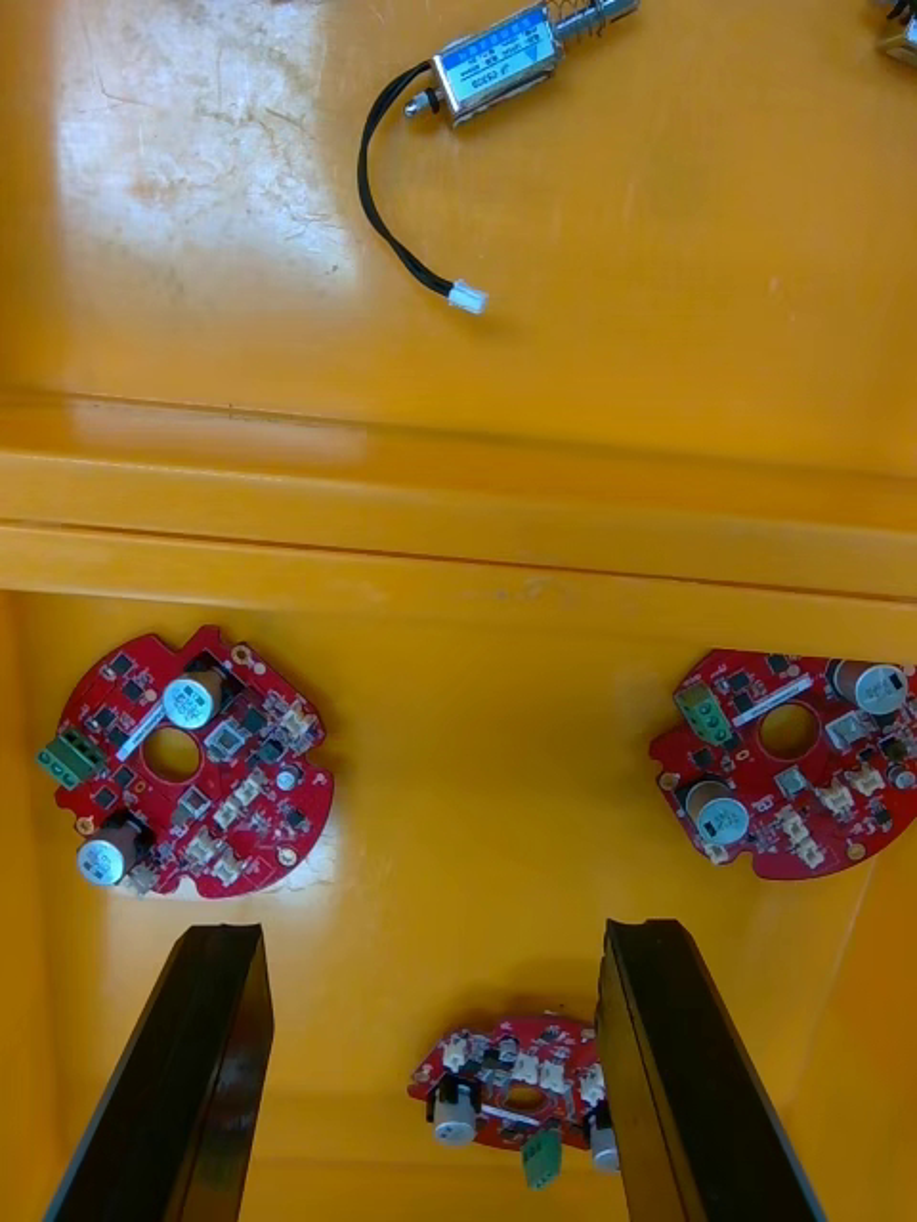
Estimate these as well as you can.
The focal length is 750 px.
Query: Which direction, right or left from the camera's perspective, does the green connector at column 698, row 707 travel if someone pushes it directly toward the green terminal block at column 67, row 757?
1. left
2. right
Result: 1.
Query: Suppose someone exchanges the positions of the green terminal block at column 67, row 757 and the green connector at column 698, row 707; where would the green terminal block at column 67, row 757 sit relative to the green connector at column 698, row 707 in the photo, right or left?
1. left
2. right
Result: 2.
